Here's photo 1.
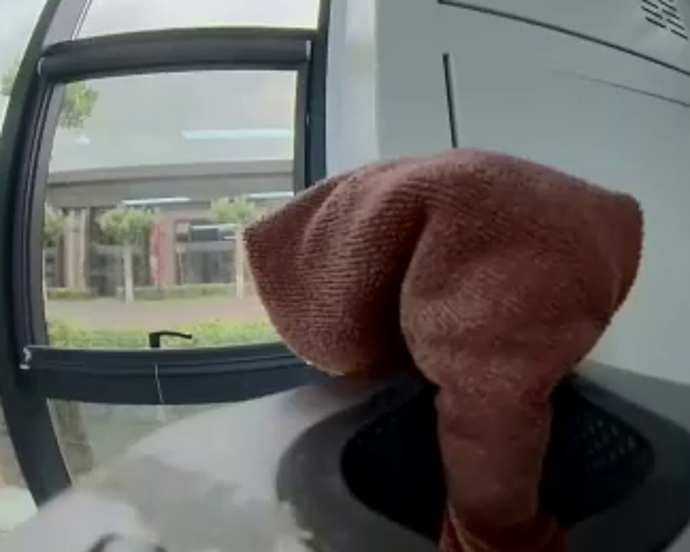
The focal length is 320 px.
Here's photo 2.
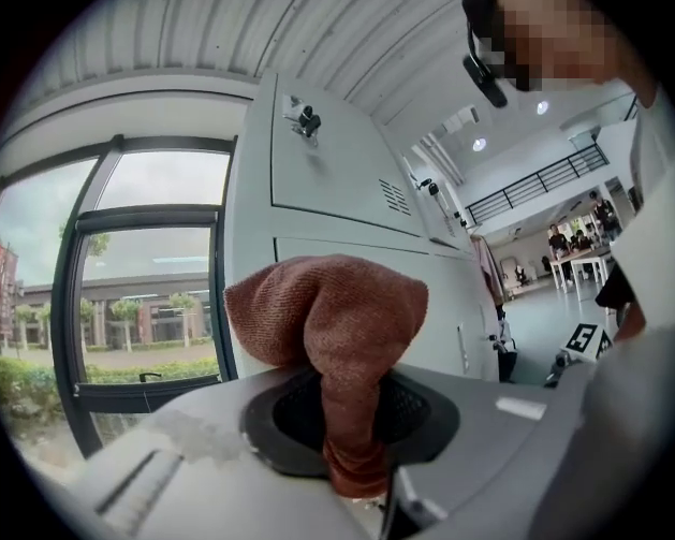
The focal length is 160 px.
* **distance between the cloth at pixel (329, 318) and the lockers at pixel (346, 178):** 7.5 in
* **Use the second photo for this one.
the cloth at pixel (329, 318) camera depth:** 2.8 in
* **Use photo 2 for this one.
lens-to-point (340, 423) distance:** 2.6 in
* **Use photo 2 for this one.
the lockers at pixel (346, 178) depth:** 7.8 in
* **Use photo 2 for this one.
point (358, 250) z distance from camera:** 6.5 in
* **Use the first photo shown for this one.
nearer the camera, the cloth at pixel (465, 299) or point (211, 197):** The cloth at pixel (465, 299)
